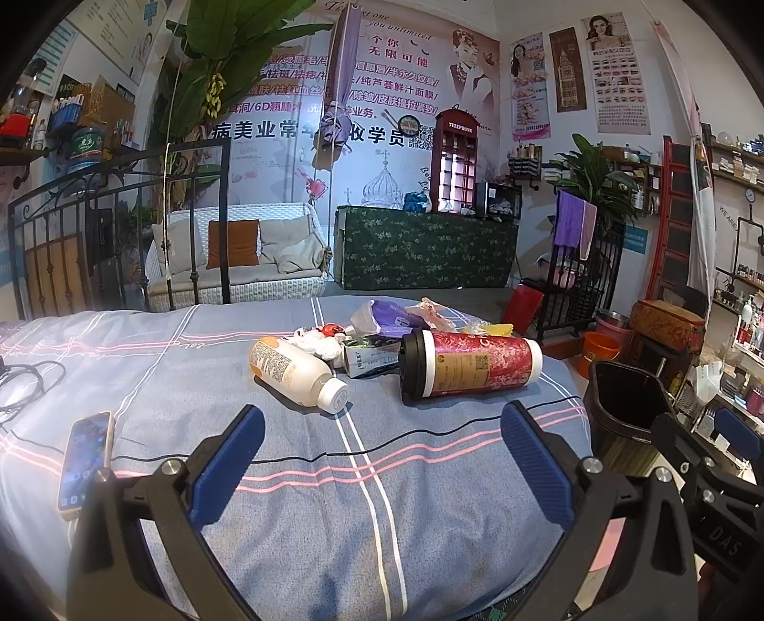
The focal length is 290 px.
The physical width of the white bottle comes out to 2.3 inches.
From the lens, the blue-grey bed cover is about 7.7 inches away.
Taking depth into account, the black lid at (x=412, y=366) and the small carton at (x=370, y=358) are 3.6 inches apart.
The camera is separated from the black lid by 12.6 inches.
